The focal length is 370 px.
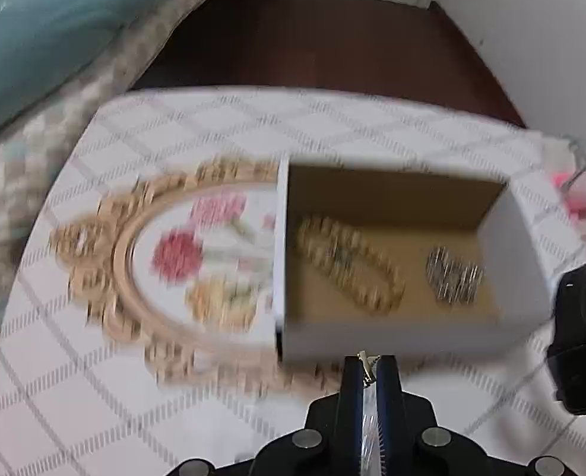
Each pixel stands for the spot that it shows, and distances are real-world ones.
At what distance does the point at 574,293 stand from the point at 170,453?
25.0 cm

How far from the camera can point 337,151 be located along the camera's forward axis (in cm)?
35.7

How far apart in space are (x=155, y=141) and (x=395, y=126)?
262 mm

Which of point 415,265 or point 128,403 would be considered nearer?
point 128,403

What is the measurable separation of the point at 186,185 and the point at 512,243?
0.28m

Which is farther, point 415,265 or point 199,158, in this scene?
point 199,158

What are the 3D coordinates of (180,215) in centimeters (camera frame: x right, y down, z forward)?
(-9.7, -2.0, 30.4)

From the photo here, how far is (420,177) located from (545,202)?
0.21 m

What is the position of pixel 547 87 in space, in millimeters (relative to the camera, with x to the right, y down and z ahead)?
(806, -533, 920)

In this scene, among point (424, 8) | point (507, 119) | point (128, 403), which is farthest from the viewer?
point (424, 8)

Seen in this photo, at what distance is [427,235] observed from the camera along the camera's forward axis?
0.30m

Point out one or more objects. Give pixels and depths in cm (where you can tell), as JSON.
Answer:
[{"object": "table", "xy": [84, 437], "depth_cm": 19.7}, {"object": "gold chain bracelet", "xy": [351, 262]}, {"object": "ornate gold-framed oval tray", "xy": [173, 253], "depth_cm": 28.3}, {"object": "white cardboard box", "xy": [518, 248], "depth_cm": 23.9}]

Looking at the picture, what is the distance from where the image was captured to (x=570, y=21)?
74.5cm

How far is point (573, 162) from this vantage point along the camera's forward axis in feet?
2.45

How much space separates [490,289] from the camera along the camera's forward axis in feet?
0.89

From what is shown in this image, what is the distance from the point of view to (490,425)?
20.8 centimetres

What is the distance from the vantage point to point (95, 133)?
14.50 inches

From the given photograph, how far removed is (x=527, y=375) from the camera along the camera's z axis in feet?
0.75
